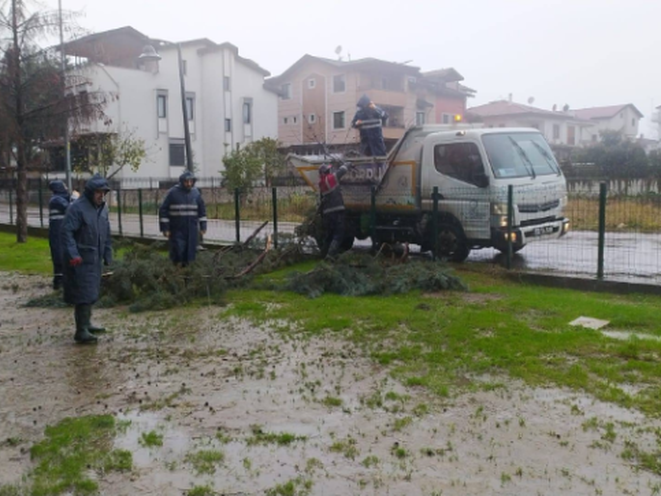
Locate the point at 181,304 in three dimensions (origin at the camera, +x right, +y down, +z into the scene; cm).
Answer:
(-214, 82, 1066)

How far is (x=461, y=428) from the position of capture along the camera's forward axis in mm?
5390

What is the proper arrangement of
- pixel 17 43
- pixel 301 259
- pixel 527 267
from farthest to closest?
pixel 17 43
pixel 301 259
pixel 527 267

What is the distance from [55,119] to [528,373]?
51.2ft

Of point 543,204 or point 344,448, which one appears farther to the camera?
point 543,204

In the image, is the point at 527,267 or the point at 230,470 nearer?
the point at 230,470

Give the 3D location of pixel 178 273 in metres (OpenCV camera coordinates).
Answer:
(-2.26, 0.38, 11.05)

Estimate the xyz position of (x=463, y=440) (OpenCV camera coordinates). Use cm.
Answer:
(91, 131, 516)

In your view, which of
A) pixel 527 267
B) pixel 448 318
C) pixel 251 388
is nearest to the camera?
pixel 251 388

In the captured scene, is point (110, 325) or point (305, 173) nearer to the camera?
point (110, 325)

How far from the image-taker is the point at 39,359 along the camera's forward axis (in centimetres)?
775

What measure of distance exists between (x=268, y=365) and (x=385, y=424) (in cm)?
201

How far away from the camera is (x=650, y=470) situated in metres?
4.62

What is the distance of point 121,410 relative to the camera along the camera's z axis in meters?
5.97

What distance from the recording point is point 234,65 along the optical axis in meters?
51.8

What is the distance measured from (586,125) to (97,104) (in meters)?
58.5

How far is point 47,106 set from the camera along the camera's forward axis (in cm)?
1824

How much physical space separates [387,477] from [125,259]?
917 centimetres

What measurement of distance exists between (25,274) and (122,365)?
806 centimetres

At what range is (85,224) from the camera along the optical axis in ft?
26.9

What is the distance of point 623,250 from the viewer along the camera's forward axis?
11812 mm

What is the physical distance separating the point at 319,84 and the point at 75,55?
122ft

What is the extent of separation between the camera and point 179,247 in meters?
11.6
